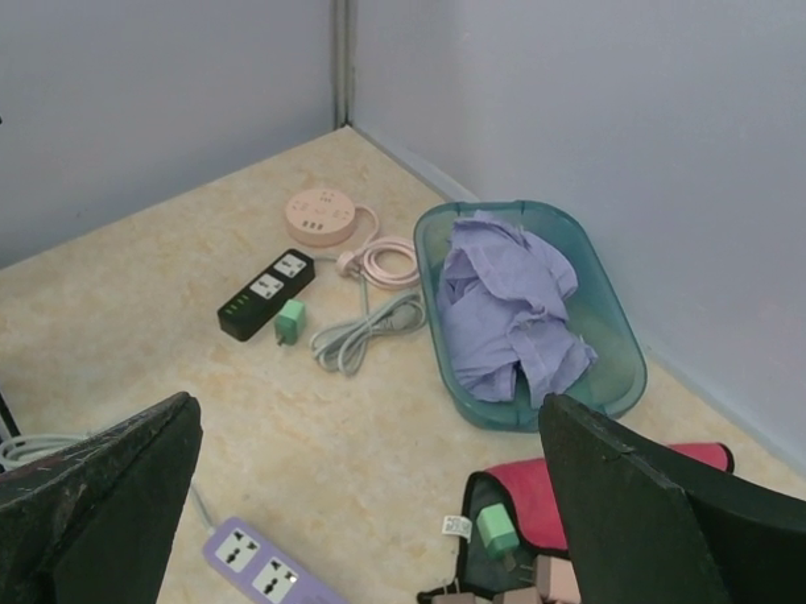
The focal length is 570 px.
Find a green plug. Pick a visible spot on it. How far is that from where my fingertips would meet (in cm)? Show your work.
Where the fingertips would meet: at (374, 399), depth ≈ 14.9 cm
Green plug: at (289, 322), depth ≈ 73.9 cm
Forward = object depth - fingertip depth = 73.9 - 14.9 = 59.0 cm
Right of the fingertips ≈ -12.5 cm
Down from the fingertips ≈ -1.8 cm
Distance = √(forward² + right² + down²) = √(59.0² + (-12.5)² + (-1.8)²) = 60.3 cm
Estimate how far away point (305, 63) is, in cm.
100.7
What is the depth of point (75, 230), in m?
0.915
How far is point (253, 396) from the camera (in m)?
0.713
